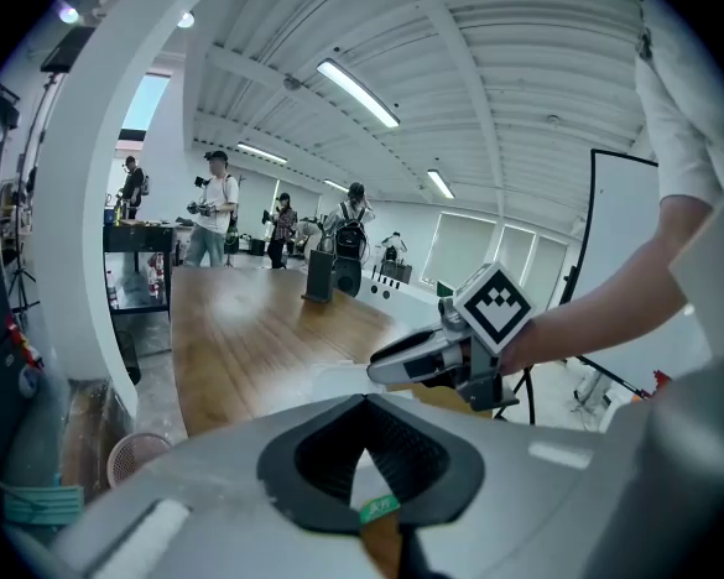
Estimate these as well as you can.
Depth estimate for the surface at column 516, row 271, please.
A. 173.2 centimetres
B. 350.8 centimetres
B. 350.8 centimetres

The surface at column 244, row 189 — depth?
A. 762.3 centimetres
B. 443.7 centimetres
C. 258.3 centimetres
B. 443.7 centimetres

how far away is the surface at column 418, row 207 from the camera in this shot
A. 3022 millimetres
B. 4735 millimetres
B. 4735 millimetres

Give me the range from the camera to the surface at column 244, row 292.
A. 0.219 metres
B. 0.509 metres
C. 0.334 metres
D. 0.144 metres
B. 0.509 metres

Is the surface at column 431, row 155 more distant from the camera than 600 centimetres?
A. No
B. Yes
A. No

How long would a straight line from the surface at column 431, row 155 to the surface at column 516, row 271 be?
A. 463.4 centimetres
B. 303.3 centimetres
B. 303.3 centimetres

